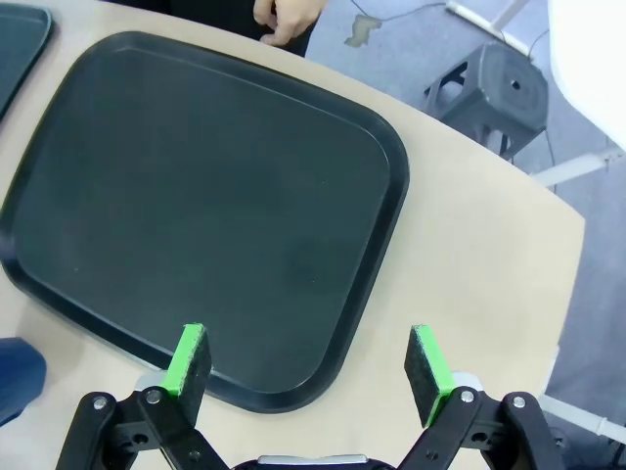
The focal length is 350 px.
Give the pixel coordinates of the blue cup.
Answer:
(15,376)

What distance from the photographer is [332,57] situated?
4.073ft

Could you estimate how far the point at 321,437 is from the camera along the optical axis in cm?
27.7

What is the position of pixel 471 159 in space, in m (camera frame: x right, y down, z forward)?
(0.155, -0.082, 0.317)

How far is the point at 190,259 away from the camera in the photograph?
27.4 centimetres

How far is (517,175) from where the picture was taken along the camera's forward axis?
322mm

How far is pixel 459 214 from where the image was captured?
309 millimetres

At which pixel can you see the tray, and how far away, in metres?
[197,196], 0.279 metres

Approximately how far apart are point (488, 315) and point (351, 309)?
140 millimetres

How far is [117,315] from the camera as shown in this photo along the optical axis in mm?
261

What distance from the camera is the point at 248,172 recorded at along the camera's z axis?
0.936ft

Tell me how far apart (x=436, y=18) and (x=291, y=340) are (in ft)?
5.360

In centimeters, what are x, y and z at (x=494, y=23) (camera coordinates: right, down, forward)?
(86.3, -104.4, 130.0)

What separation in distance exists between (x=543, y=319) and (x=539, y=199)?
0.128 metres

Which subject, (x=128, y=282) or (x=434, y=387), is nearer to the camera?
(x=434, y=387)

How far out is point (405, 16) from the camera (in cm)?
130.5

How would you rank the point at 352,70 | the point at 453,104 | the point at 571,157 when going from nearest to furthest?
the point at 453,104
the point at 352,70
the point at 571,157

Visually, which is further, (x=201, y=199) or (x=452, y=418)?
(x=201, y=199)

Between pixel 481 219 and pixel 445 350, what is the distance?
0.127m
